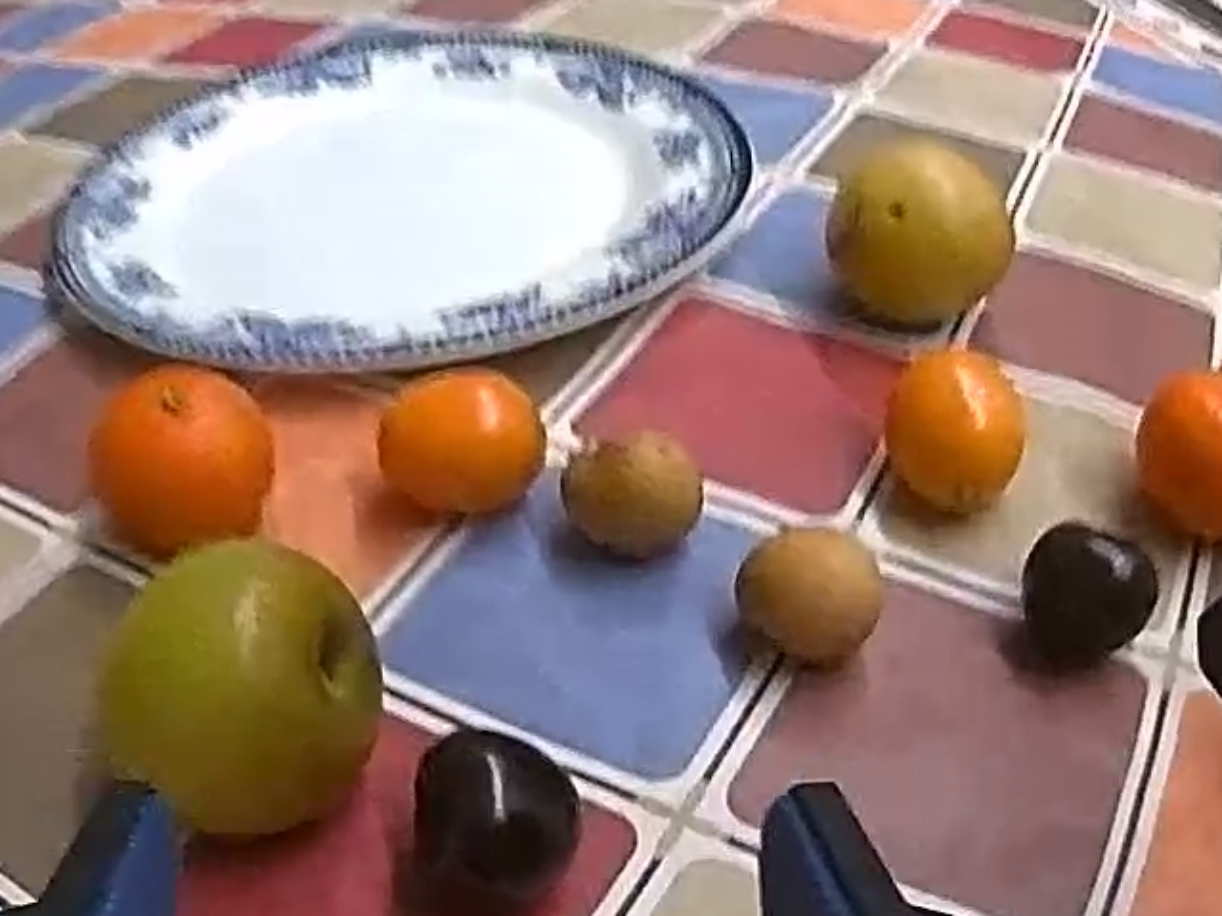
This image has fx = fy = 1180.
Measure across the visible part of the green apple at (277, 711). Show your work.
Real span ≈ 4.6 cm
Edge pixels: (130, 605), (361, 771)
Span in the image = √((361 − 130)² + (771 − 605)²) = 284 px
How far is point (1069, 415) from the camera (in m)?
0.263
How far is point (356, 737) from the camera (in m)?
0.189
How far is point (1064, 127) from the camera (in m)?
0.385
